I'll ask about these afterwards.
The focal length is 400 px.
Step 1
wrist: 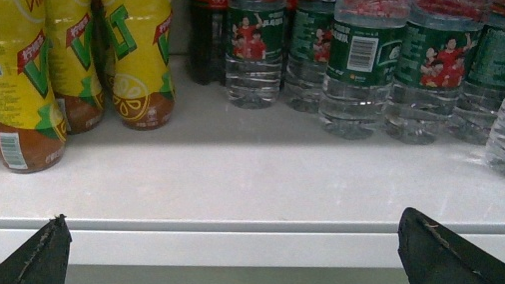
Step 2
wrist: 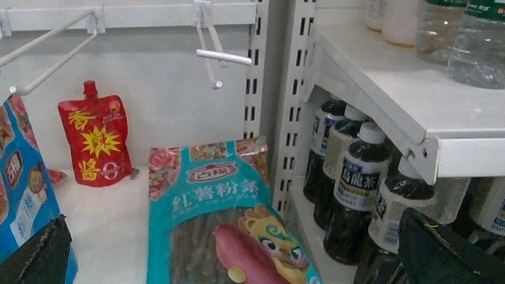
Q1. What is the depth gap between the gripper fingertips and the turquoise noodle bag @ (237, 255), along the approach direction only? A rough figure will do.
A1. 10 in.

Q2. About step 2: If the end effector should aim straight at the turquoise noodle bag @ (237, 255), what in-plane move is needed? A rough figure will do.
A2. Right by 2 in and down by 11 in.

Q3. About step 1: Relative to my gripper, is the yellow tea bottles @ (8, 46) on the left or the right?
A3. Left.

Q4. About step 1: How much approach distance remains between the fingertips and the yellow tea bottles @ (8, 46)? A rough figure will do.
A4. 9 in.

